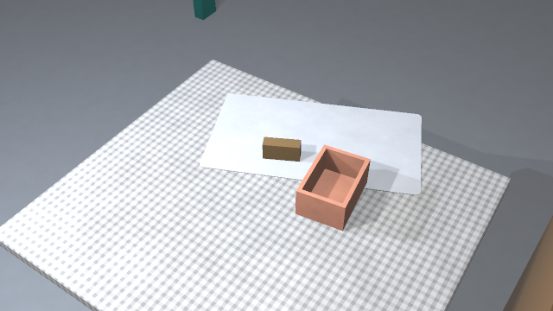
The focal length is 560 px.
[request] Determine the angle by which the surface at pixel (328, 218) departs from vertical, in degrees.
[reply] About 0 degrees.
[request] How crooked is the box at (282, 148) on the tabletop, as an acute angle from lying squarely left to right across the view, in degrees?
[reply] About 8 degrees.
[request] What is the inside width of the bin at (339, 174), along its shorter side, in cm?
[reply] About 8 centimetres.
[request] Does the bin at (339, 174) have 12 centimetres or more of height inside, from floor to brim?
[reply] No.
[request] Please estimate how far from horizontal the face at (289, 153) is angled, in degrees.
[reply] About 90 degrees.
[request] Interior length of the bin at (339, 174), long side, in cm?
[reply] About 12 centimetres.
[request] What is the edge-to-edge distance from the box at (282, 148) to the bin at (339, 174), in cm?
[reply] About 5 centimetres.
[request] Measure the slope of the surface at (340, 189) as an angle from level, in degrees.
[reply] About 0 degrees.
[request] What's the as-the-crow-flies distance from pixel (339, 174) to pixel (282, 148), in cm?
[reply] About 12 centimetres.
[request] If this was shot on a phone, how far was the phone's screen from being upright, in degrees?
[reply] About 45 degrees.
